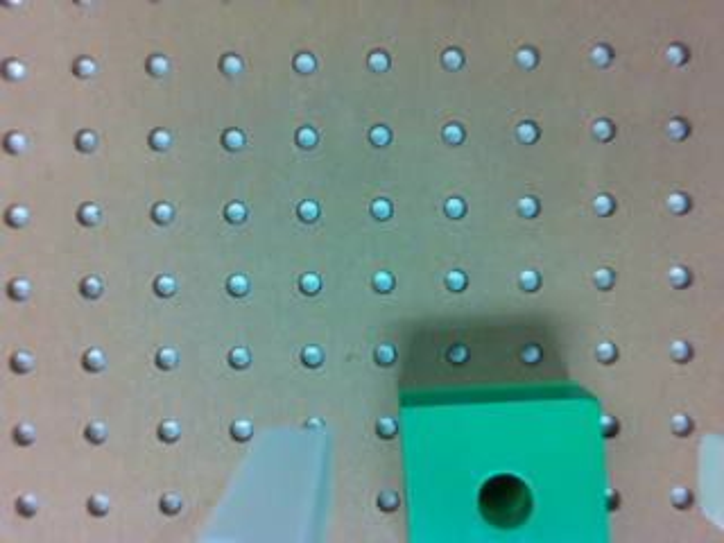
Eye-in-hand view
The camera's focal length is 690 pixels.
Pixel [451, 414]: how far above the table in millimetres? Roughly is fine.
Approximately 30 millimetres
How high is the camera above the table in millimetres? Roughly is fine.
Approximately 233 millimetres
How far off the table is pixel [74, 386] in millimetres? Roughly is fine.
Approximately 0 millimetres
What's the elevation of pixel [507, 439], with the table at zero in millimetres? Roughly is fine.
Approximately 30 millimetres
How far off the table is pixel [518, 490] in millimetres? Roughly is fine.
Approximately 18 millimetres
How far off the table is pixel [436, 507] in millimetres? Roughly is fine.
Approximately 30 millimetres
